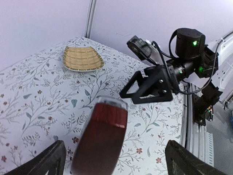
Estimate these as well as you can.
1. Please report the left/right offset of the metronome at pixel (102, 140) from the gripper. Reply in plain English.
Laterally, the metronome at pixel (102, 140) lies away from the gripper tips by 1.5 centimetres left.
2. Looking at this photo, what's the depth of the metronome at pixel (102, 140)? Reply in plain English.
In camera coordinates, the metronome at pixel (102, 140) has a depth of 12.7 centimetres.
